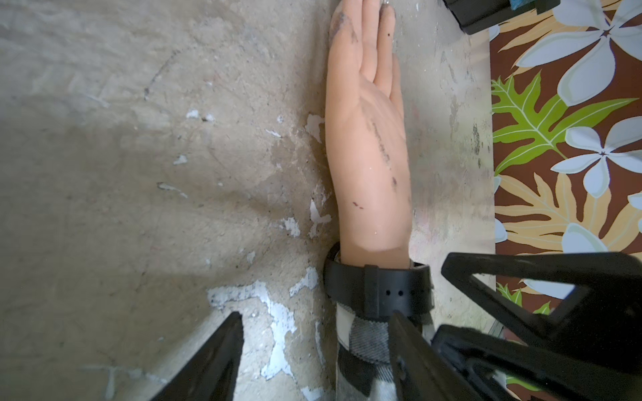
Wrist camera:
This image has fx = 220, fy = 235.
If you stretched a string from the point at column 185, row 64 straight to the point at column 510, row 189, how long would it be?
Just about 73.5 cm.
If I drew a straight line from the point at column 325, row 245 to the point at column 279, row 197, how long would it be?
It's about 4.8 cm.
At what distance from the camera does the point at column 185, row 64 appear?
The depth is 9.8 cm.
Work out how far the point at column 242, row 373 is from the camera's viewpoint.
It's about 11.3 cm away.
